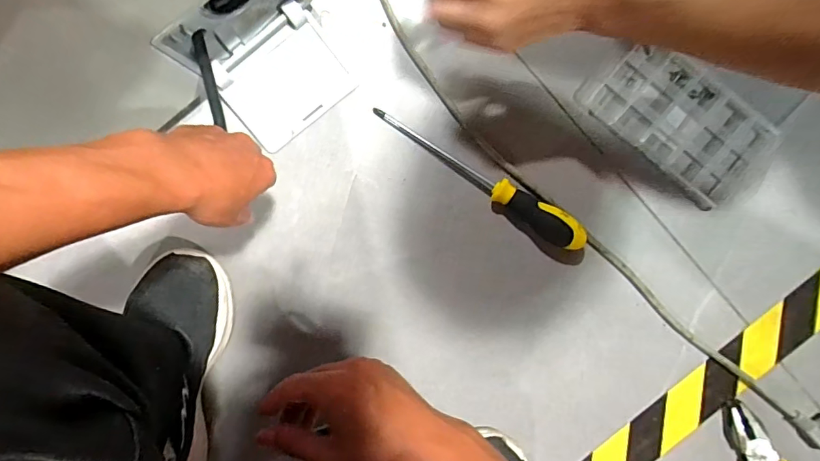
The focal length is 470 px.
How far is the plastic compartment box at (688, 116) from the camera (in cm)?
47.5
